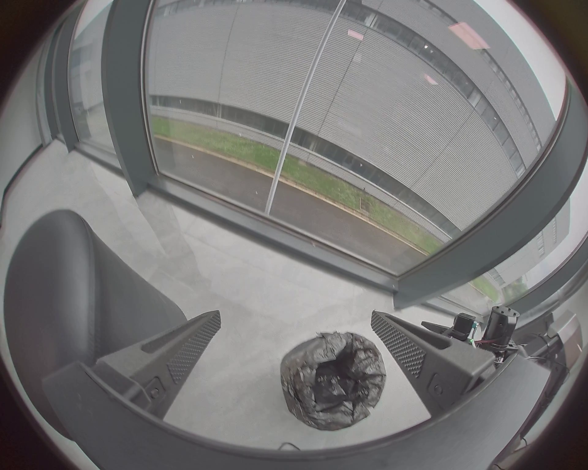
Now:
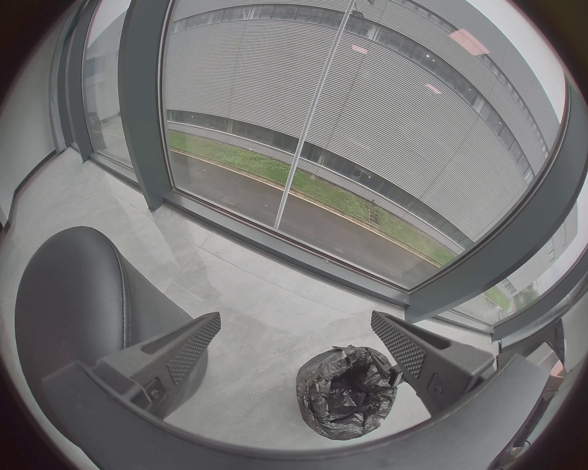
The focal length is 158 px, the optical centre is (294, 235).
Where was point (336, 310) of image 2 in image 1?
[323, 297]
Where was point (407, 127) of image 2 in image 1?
[400, 115]
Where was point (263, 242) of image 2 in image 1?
[251, 228]
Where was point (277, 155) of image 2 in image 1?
[266, 141]
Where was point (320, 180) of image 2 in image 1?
[311, 166]
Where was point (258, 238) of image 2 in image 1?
[246, 224]
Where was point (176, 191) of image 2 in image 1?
[160, 175]
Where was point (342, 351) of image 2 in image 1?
[327, 338]
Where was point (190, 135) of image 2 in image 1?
[179, 118]
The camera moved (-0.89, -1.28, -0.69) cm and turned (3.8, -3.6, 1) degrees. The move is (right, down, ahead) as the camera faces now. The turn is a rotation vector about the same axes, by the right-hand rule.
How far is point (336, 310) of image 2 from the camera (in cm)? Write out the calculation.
Same point in image 1: (323, 297)
Lens distortion: small
Without the rotation = (323, 297) rotated by (-3.8, 3.6, -1) degrees = (336, 310)
Parallax in x = 336 - 336 = 0 px, too small to triangulate
Depth ~ 62.2 cm
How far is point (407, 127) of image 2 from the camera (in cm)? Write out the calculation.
Same point in image 1: (400, 115)
Lens distortion: too large to triangulate
Depth ~ 30.6 cm
